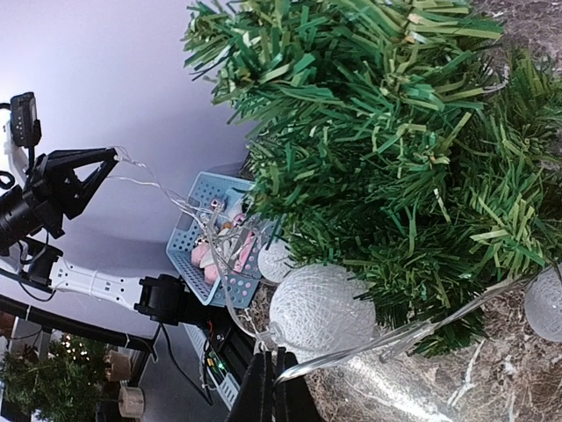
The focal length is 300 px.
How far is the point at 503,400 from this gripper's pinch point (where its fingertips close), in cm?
24.7

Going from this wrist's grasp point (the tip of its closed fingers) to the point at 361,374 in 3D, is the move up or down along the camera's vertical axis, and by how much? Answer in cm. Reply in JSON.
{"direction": "down", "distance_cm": 13.2}

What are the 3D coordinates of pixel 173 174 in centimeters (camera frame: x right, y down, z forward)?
(-23.7, -8.8, 68.8)

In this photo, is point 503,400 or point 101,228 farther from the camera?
point 101,228

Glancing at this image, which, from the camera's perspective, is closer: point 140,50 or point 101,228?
point 140,50

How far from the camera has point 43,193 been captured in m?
0.237

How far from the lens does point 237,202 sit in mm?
640

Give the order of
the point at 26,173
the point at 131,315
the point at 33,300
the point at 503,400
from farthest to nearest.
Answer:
the point at 131,315 > the point at 33,300 > the point at 26,173 > the point at 503,400

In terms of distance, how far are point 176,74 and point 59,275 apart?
1.646 feet

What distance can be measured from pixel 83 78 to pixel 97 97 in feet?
0.182

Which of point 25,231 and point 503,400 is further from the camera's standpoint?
point 25,231

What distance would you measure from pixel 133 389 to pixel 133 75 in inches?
32.38

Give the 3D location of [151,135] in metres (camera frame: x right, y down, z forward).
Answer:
(-0.279, -0.174, 0.639)

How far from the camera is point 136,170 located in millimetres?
640

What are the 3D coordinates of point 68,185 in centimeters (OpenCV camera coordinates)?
(-21.7, -2.7, 26.7)

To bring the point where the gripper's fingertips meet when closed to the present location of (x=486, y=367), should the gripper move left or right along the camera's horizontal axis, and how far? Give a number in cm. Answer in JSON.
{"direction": "right", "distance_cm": 19.4}

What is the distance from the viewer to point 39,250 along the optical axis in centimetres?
45.5

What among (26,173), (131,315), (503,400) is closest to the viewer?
(503,400)

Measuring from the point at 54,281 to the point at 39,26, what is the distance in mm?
542

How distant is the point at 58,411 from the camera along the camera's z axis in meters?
0.474

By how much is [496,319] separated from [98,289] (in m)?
0.579

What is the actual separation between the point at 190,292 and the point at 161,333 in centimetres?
29.4

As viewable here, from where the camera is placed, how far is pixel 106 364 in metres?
0.767

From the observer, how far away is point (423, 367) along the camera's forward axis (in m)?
0.248

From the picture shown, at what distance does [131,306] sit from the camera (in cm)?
46.8

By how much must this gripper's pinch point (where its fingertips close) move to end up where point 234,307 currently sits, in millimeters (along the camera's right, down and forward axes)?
(-65, 107, 388)

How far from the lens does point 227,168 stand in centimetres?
75.7
